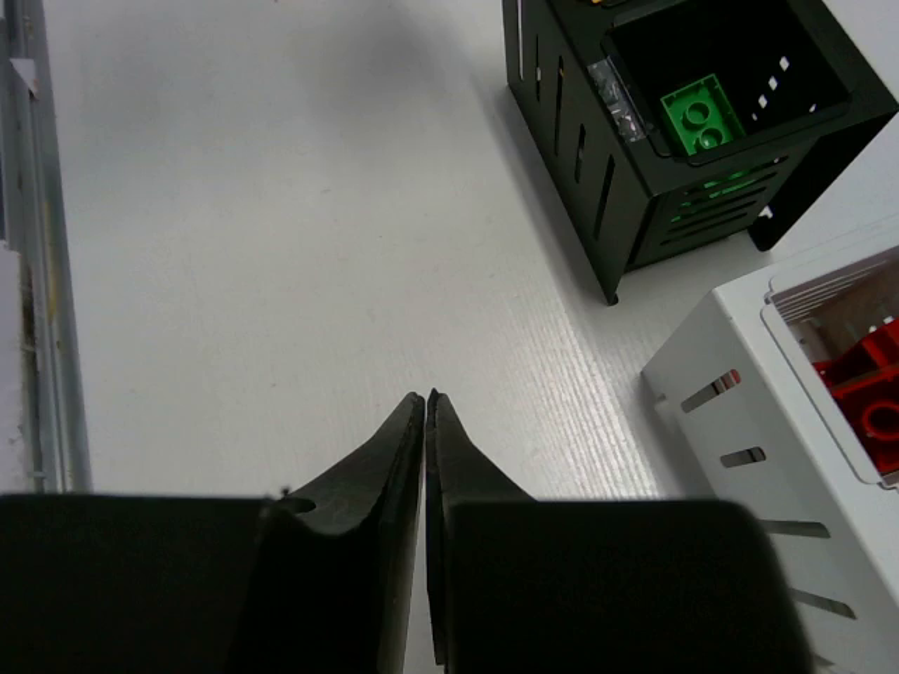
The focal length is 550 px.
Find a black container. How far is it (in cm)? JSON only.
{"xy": [592, 69], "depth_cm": 24.4}
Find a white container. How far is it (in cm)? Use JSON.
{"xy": [776, 445], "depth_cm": 20.7}
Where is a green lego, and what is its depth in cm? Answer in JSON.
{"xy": [704, 122], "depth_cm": 29.9}
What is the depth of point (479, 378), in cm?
34.4
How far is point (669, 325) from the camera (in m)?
0.337
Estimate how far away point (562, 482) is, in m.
0.320
